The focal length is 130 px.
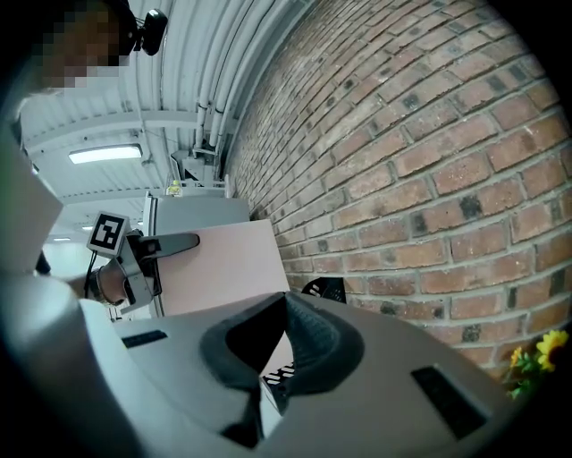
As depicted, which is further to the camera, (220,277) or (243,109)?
(243,109)

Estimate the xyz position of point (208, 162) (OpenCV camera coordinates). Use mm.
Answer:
(-1115, -944, 1712)

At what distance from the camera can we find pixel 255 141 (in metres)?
0.84

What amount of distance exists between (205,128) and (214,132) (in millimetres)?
170

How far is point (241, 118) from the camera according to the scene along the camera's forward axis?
3.816 ft

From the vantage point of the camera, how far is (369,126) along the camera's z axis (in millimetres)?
247

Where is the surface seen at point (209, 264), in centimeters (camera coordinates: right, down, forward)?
(-13.5, 6.8, 22.0)

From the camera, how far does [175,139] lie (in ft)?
4.63

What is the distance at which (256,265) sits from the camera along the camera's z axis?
0.26 meters

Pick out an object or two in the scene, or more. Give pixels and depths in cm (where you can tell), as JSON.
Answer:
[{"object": "folder", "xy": [223, 265], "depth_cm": 23.2}, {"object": "holder", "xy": [327, 289]}]

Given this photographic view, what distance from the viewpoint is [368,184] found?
27.4 centimetres

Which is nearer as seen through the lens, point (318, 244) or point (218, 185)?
point (318, 244)

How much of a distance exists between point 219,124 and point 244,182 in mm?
754

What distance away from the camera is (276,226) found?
2.093ft

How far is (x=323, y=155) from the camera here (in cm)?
37.6

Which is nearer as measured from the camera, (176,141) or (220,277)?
(220,277)

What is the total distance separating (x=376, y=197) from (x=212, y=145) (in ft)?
5.75

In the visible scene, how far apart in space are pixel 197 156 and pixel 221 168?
40.6cm
